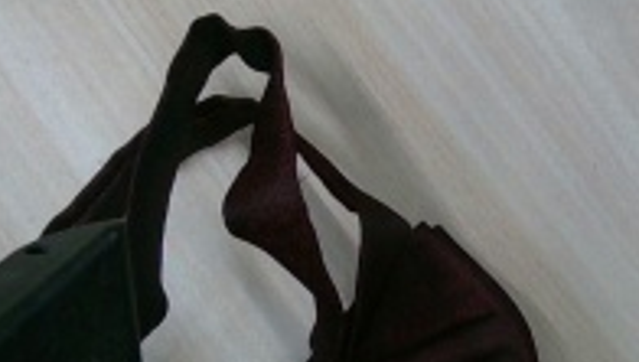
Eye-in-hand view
[request] distance camera pixel 255,4
[reply] about 186mm
[request] How long would a straight line from pixel 448,295 to pixel 435,158 be?
[reply] about 34mm
[request] Quick one: depth of pixel 565,44?
[reply] about 171mm
[request] From this vantage point, how far off is pixel 637,24?
[reply] about 169mm
[request] From where this photo was taken, how far away is pixel 363,164?
[reply] about 175mm
[request] Estimate depth: pixel 435,158.
[reply] about 173mm
[request] Give me the depth of pixel 448,295.
[reply] about 161mm
[request] For this image, is pixel 350,177 less than 75mm away from the camera?
[reply] no
